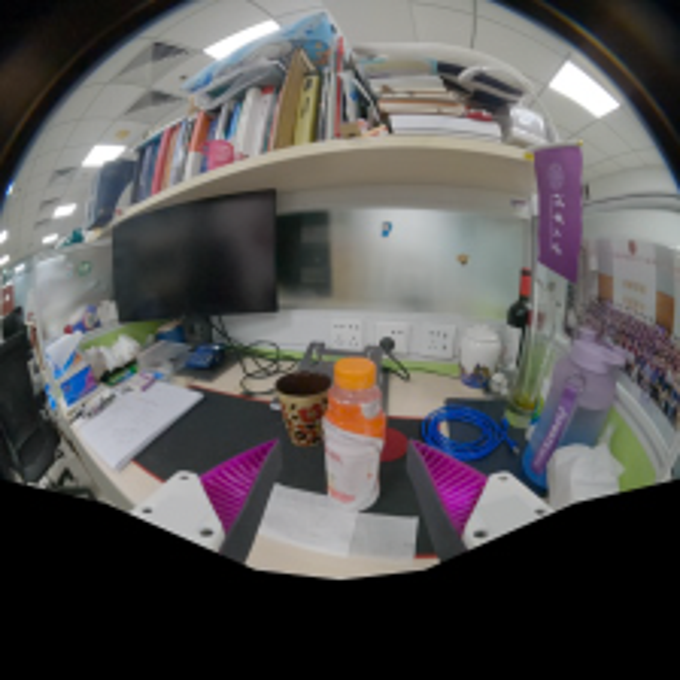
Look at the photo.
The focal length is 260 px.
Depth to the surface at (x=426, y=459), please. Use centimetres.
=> 12.1 cm
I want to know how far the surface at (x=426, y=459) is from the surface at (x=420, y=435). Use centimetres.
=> 33.9 cm
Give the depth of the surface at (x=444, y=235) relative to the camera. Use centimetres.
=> 58.0 cm
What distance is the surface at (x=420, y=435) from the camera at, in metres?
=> 0.428 m
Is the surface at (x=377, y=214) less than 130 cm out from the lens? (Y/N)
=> Y
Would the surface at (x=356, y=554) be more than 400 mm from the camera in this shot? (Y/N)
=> N
